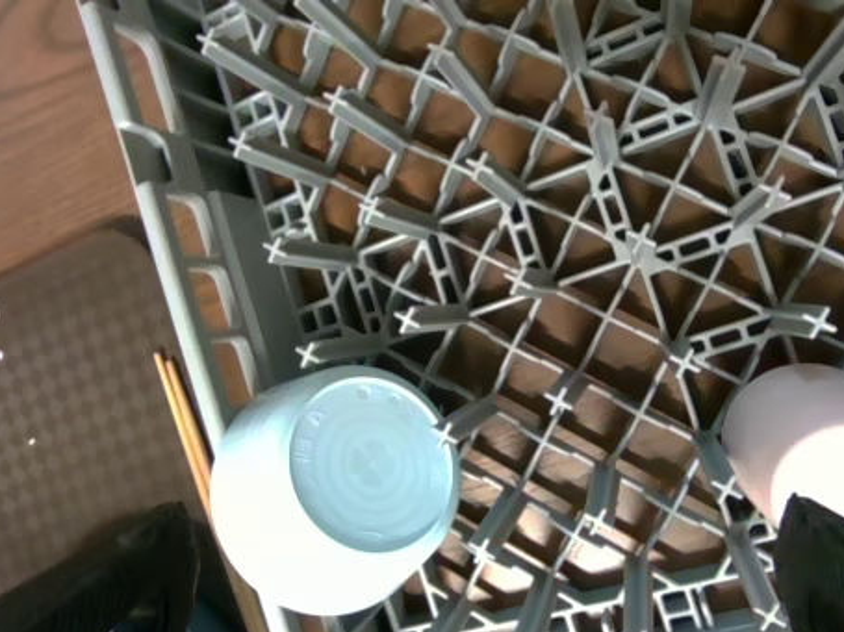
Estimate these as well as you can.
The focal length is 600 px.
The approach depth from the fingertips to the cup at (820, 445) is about 10.7 cm.
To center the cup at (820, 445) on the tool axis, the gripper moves 11.7 cm right and 5.5 cm down.
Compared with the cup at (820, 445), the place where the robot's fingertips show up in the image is lower.
